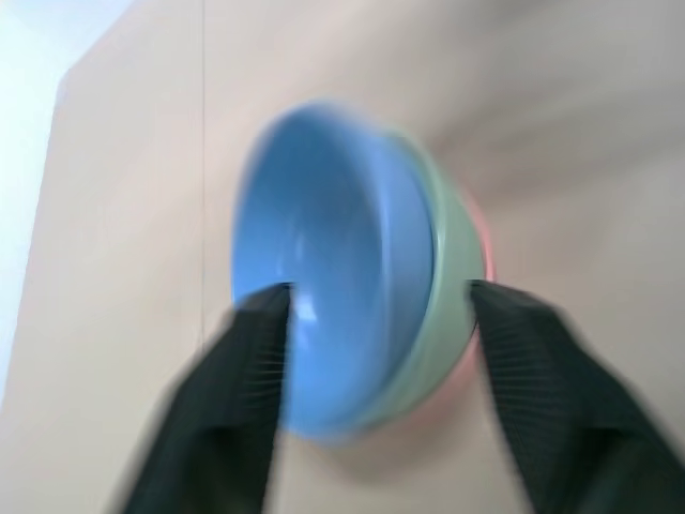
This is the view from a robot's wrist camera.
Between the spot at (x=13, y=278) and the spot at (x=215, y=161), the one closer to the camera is the spot at (x=215, y=161).
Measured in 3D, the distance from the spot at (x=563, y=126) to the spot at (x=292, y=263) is 14.9 centimetres.
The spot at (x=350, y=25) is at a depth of 31.2 centimetres.
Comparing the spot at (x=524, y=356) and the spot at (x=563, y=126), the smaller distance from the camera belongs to the spot at (x=524, y=356).
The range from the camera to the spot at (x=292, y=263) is 21.7 centimetres.
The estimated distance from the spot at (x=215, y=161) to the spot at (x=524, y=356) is 35.7 centimetres.
